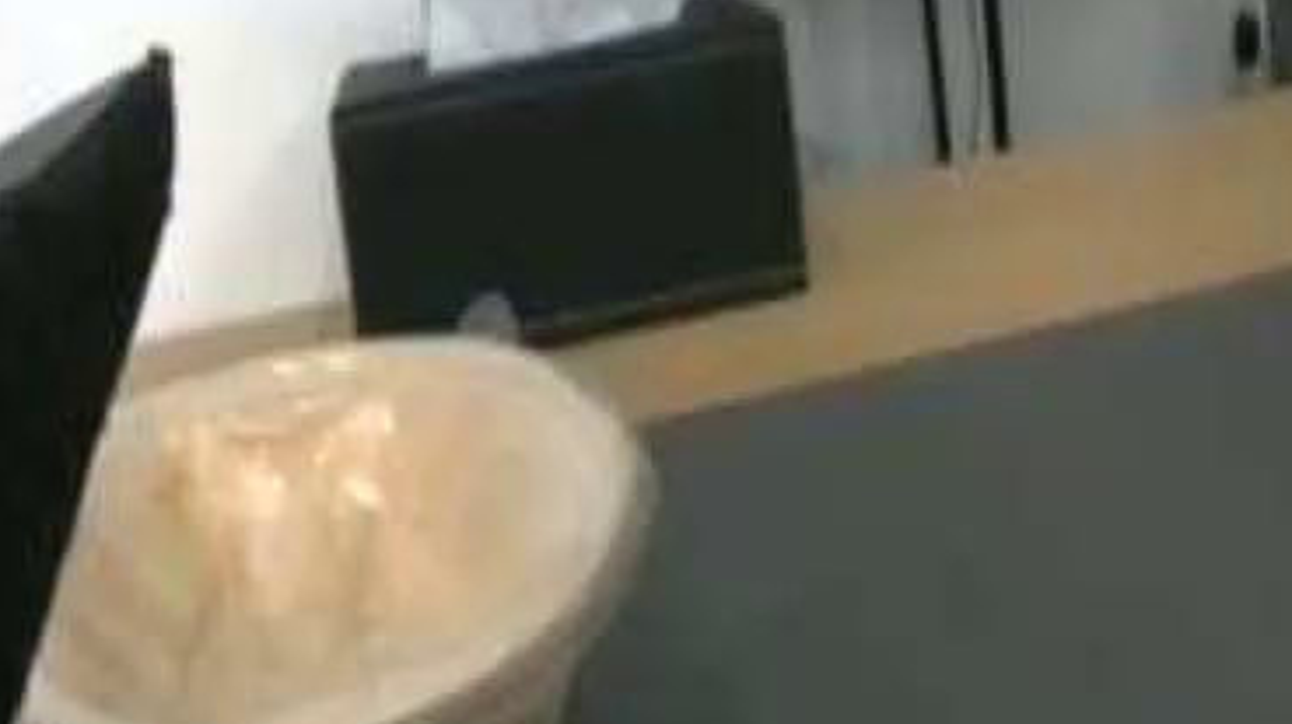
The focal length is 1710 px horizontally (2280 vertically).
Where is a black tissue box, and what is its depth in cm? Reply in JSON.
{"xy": [593, 190], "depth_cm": 73.7}
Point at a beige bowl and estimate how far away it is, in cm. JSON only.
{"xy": [348, 568], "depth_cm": 46.6}
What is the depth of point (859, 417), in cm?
61.4
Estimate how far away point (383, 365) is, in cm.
49.3
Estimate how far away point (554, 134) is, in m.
0.732
